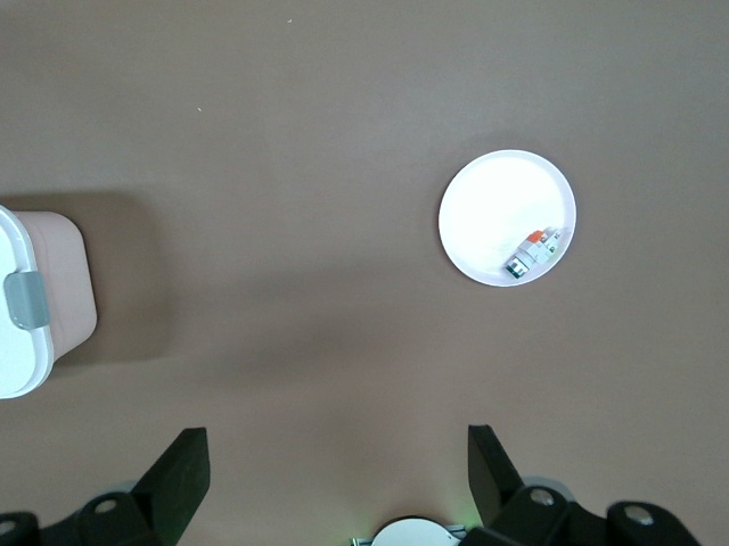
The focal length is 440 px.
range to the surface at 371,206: 61.5 centimetres
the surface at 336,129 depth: 59.7 centimetres
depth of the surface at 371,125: 59.5 centimetres
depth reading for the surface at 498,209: 60.7 centimetres
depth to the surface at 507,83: 58.1 centimetres
